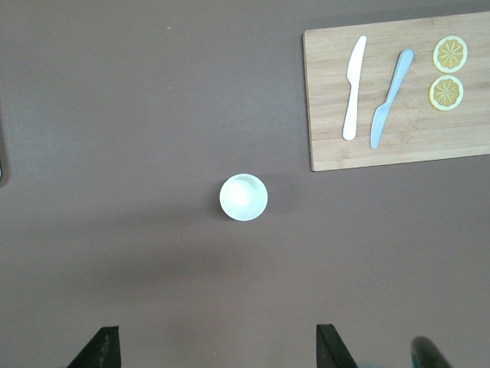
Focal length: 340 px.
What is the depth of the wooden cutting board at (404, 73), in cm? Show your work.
True size ≈ 23.9 cm
Edges: (399, 21), (413, 162)
Apparent size = √((413 - 399)² + (162 - 21)²) = 142 px
Depth = focal length × true size / apparent size = 340 × 23.9 / 142 = 57.2 cm
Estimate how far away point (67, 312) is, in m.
0.646
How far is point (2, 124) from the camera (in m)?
0.587
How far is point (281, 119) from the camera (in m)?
0.591
